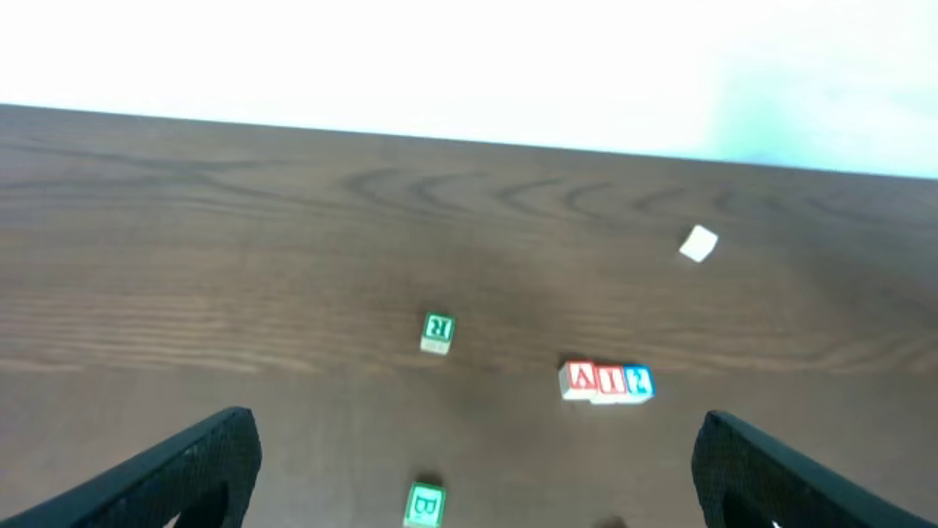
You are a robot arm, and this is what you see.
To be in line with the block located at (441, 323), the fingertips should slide 0.032 metres to the left.
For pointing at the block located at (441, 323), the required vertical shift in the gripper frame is down.
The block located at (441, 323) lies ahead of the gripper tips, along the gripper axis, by 0.346 metres.
